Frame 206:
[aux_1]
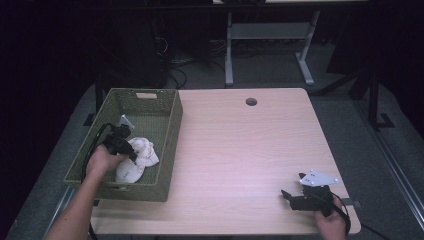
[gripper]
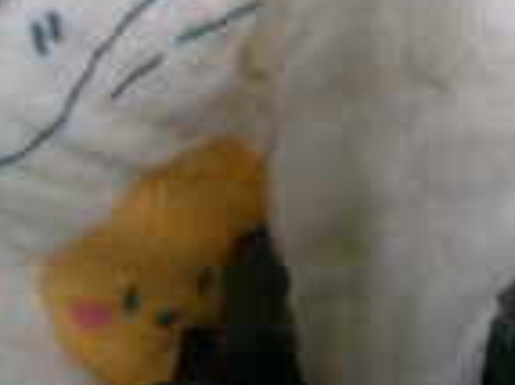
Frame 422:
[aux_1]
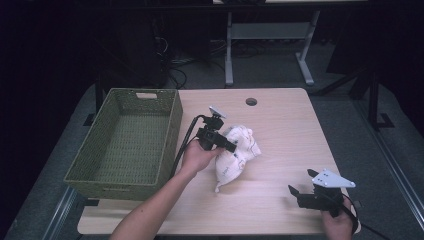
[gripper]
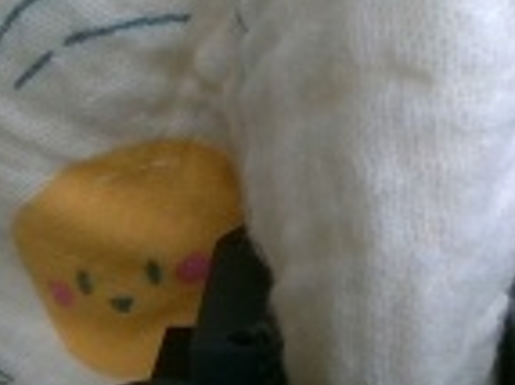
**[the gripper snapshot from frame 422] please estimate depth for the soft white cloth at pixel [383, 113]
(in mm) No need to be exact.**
Around 70 mm.

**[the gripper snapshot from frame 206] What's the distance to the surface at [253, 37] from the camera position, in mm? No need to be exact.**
Around 82 mm.

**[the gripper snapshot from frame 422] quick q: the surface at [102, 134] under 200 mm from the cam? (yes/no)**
Yes.

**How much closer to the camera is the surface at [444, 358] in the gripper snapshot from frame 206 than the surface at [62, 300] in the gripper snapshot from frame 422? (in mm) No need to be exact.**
32 mm.

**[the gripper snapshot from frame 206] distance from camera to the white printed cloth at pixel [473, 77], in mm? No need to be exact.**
Around 67 mm.

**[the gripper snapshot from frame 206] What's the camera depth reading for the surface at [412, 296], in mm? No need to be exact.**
Around 71 mm.

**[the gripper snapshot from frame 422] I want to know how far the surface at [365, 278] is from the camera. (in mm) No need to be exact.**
Around 72 mm.

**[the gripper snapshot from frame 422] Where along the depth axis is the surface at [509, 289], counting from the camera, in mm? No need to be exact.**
Around 79 mm.

